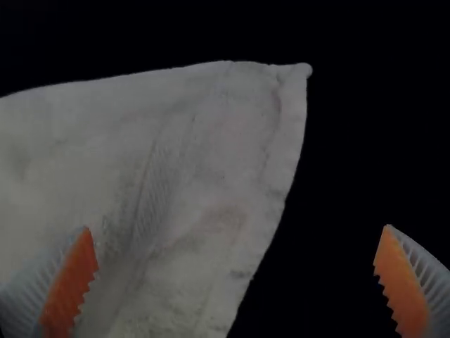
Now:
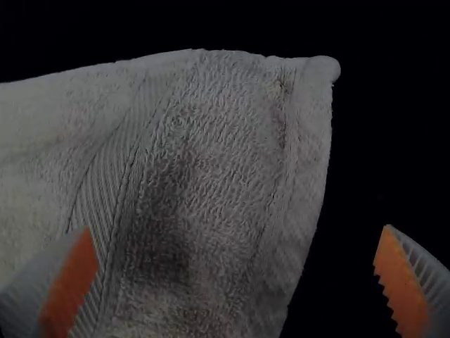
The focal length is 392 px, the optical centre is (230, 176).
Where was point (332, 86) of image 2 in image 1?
[307, 78]
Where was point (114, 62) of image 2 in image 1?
[169, 67]
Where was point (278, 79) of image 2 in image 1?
[275, 75]
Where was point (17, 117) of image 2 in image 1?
[92, 103]
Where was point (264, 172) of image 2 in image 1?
[268, 125]
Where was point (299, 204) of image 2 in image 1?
[289, 143]
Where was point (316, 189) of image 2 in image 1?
[299, 134]
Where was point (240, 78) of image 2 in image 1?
[253, 74]
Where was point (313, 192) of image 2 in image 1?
[297, 136]
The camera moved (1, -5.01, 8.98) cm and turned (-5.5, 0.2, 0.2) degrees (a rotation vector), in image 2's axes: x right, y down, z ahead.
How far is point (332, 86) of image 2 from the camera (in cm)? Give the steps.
Same point in image 1: (307, 78)
Lens distortion: too large to triangulate
Depth by eye ~ 13.5 cm
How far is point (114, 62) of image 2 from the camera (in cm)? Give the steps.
Same point in image 1: (169, 67)
Lens distortion: too large to triangulate
Depth by eye ~ 17.1 cm
